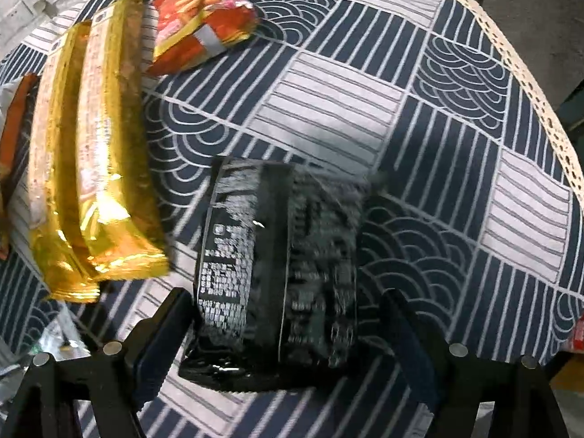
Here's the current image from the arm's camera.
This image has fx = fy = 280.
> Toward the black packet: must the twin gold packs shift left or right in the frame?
right
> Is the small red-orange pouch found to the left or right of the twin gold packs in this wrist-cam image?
right
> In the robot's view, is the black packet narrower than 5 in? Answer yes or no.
yes
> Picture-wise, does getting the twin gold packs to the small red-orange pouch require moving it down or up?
up
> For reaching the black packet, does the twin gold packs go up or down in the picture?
down
